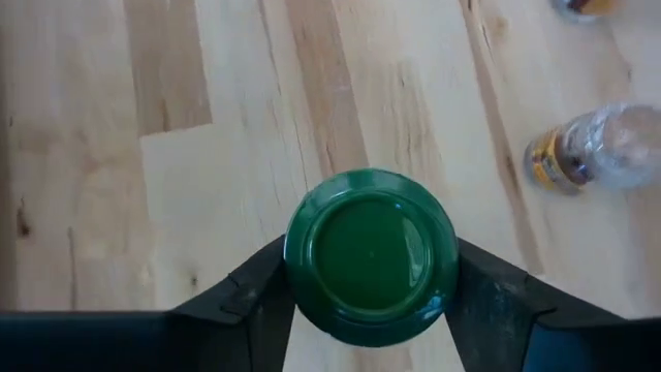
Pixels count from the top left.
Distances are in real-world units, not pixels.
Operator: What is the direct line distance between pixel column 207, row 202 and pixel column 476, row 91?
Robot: ~18.2 cm
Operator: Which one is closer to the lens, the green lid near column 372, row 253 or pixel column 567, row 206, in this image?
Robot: the green lid near column 372, row 253
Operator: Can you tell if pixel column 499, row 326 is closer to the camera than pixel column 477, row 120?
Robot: yes
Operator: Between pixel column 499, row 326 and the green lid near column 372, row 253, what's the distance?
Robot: ~3.0 cm
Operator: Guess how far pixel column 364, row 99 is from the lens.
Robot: ~21.1 cm
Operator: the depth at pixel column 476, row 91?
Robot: ~21.5 cm
